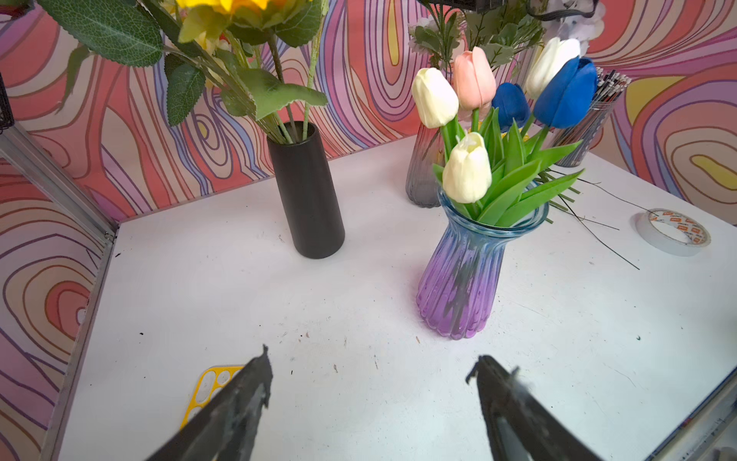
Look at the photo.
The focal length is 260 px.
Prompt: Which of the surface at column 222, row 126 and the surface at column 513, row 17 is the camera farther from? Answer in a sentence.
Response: The surface at column 222, row 126 sits farther back.

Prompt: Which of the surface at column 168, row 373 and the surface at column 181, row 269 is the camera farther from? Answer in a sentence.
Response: The surface at column 181, row 269 sits farther back.

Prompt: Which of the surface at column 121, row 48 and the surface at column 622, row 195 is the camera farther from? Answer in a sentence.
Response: The surface at column 622, row 195 sits farther back.

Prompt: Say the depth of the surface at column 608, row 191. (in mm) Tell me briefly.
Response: About 566 mm from the camera.

